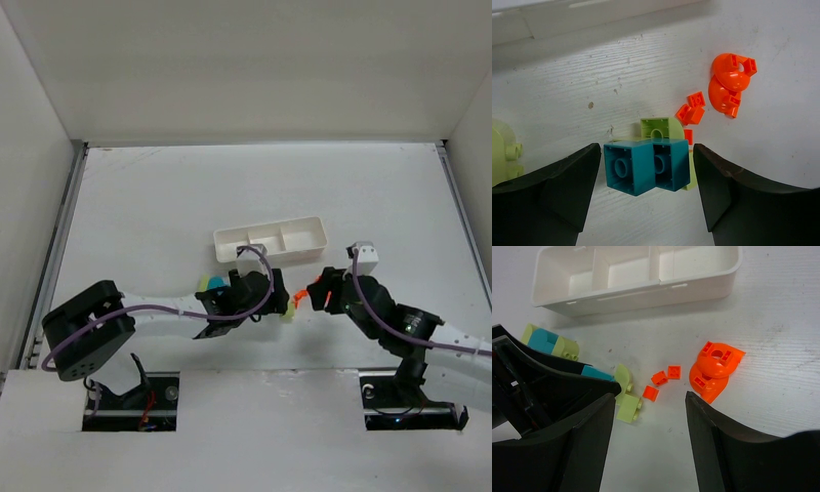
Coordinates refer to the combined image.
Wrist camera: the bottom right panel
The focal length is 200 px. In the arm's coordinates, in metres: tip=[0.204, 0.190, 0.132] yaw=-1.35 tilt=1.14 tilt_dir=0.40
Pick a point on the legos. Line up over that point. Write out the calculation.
Legos: at (658, 378)
Going straight down, the gripper lands at: (685, 405)
Offset right in the picture: about -0.029 m
Offset up in the picture: about 0.032 m
Picture right, in the arm's axes = (cos(yaw), sin(yaw)) = (cos(-1.35), sin(-1.35)) = (0.219, -0.976)
Picture up, in the arm's axes = (-sin(yaw), cos(yaw)) = (0.976, 0.219)
Move = offset right * picture right + offset up * picture up = -0.029 * (0.219, -0.976) + 0.032 * (0.976, 0.219) = (0.025, 0.035) m
Target = tip + move = (0.204, 0.190) + (0.025, 0.035) = (0.229, 0.225) m
Length of the move = sqrt(0.025^2 + 0.035^2) = 0.043 m
Lined up before moving (within 0.02 m)? 0.043 >= 0.02, so no
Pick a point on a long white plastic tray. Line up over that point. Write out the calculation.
Long white plastic tray: at (635, 297)
Going straight down, the gripper lands at: (685, 405)
Offset right in the picture: about -0.047 m
Offset up in the picture: about 0.133 m
Picture right, in the arm's axes = (cos(yaw), sin(yaw)) = (cos(-1.35), sin(-1.35)) = (0.219, -0.976)
Picture up, in the arm's axes = (-sin(yaw), cos(yaw)) = (0.976, 0.219)
Move = offset right * picture right + offset up * picture up = -0.047 * (0.219, -0.976) + 0.133 * (0.976, 0.219) = (0.120, 0.075) m
Target = tip + move = (0.204, 0.190) + (0.120, 0.075) = (0.324, 0.265) m
Length of the move = sqrt(0.120^2 + 0.075^2) = 0.142 m
Lined up before moving (within 0.02 m)? 0.142 >= 0.02, so no
